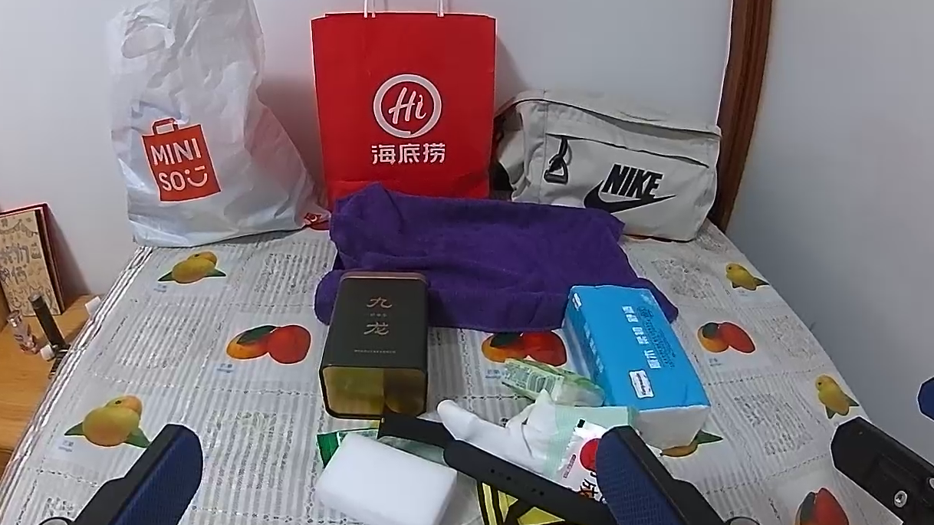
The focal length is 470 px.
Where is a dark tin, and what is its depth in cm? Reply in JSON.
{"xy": [374, 353], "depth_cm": 34.7}
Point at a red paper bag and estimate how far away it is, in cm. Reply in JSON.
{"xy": [405, 100], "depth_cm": 55.7}
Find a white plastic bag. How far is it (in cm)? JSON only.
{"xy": [194, 123], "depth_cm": 46.2}
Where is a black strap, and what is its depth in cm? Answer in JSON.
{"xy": [531, 480], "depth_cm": 29.7}
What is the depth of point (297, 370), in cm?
41.7
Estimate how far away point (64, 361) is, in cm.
41.2
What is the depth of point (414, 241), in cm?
58.1
